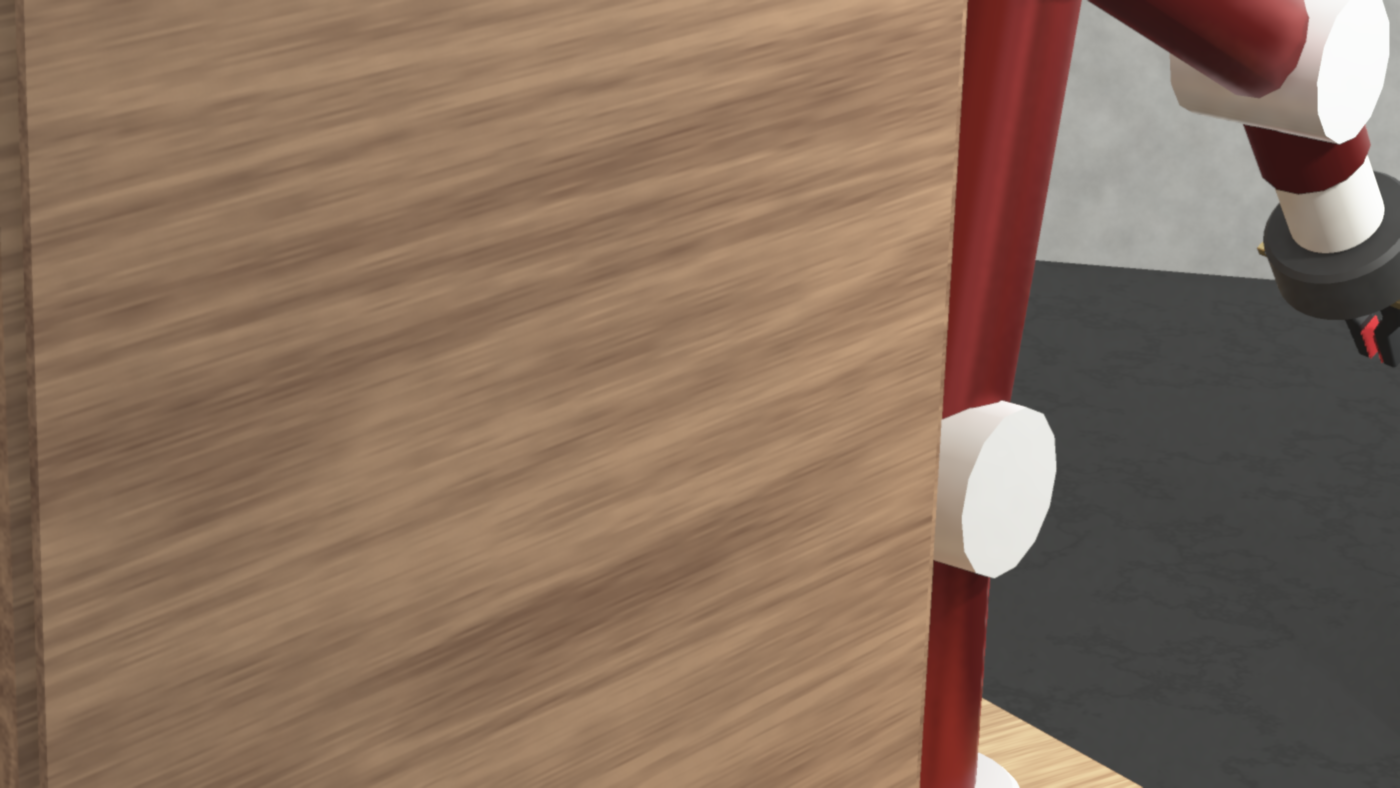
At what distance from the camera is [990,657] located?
3366 millimetres

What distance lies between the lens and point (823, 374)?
49.34 inches

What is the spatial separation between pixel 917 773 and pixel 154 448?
47.2 centimetres

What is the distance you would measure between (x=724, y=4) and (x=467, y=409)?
16.6 centimetres

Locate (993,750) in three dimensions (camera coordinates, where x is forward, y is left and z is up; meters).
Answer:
(1.653, -0.139, -0.169)

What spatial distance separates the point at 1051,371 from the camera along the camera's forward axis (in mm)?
4177

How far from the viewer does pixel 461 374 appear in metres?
1.094

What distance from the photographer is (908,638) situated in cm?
134.2

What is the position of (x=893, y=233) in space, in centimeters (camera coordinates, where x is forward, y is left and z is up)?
(126.7, -7.0, 5.8)

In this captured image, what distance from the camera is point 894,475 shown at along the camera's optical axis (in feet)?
4.286

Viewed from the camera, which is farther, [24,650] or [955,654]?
[955,654]

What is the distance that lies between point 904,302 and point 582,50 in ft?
0.740

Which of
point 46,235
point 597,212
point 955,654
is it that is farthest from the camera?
point 955,654

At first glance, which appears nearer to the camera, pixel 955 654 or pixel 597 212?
pixel 597 212

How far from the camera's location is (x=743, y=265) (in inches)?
47.21

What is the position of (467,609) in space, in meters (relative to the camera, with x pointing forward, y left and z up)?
(1.125, 0.075, -0.069)

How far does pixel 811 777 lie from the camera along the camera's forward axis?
131.1cm

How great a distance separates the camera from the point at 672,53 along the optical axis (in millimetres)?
1140

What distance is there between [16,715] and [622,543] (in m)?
0.263

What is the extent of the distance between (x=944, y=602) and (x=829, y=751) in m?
0.179

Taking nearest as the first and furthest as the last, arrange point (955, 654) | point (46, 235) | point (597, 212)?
point (46, 235), point (597, 212), point (955, 654)

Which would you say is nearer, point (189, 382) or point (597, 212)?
point (189, 382)

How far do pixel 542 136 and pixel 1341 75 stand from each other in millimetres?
669
